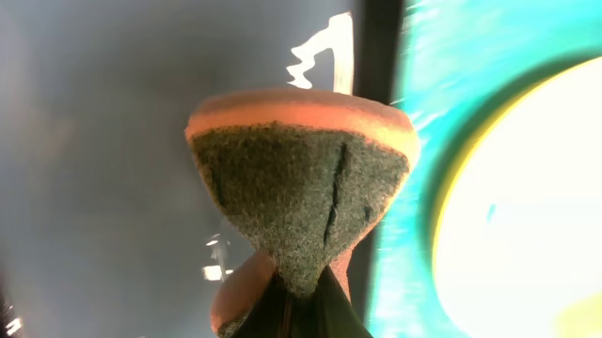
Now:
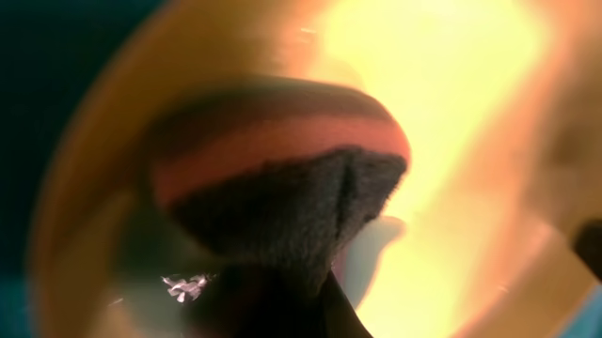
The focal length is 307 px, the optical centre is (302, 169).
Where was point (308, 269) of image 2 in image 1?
moved
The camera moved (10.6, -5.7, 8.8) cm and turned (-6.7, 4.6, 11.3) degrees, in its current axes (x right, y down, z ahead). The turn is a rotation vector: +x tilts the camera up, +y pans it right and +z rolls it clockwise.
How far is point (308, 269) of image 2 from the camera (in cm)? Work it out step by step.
Same point in image 1: it moved, so can't triangulate
Depth ≈ 7.7 cm
